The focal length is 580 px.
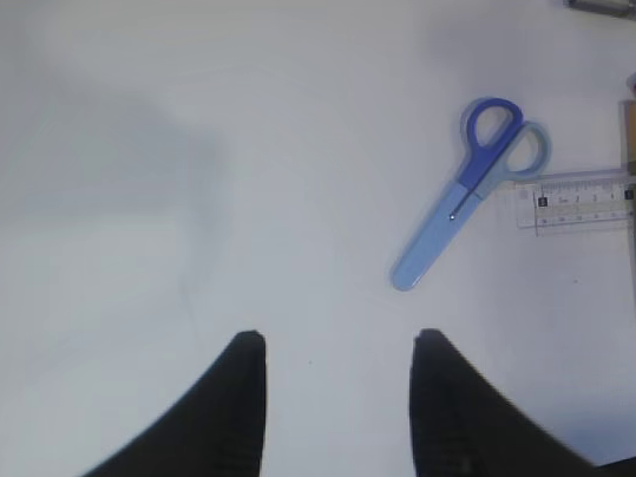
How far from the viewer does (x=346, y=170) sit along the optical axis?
328 millimetres

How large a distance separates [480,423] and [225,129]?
10.45 inches

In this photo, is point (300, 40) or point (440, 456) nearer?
point (440, 456)

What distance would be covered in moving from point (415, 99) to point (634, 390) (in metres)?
0.21

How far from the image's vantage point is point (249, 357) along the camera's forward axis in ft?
0.34

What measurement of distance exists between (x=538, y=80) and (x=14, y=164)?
0.30 meters

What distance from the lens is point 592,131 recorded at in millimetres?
336

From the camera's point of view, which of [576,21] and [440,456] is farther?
[576,21]

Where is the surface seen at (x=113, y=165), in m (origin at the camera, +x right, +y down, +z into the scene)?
(-0.112, -0.040, 0.321)

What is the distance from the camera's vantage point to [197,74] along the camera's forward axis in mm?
321

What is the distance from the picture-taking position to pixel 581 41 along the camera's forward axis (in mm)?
333

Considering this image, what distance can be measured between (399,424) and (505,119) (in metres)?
0.18

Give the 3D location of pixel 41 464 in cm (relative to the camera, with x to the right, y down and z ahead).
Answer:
(-15.1, 12.4, 32.9)

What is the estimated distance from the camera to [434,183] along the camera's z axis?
332mm

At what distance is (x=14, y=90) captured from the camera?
0.32m

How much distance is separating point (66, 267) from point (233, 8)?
0.17 metres

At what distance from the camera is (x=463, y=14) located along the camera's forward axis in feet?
1.07

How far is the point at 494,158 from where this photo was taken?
0.33m

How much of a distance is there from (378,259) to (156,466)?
0.27 metres

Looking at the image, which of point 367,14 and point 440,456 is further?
point 367,14

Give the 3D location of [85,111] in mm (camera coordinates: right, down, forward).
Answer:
(-127, -69, 318)
